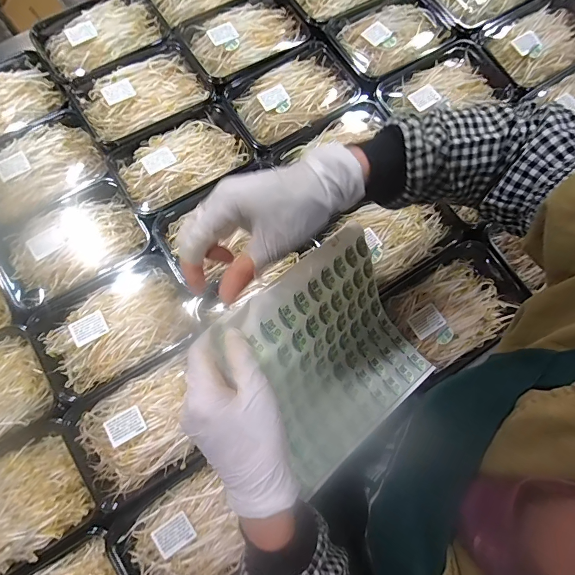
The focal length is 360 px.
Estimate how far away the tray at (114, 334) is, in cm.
43.7
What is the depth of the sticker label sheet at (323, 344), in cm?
36.3
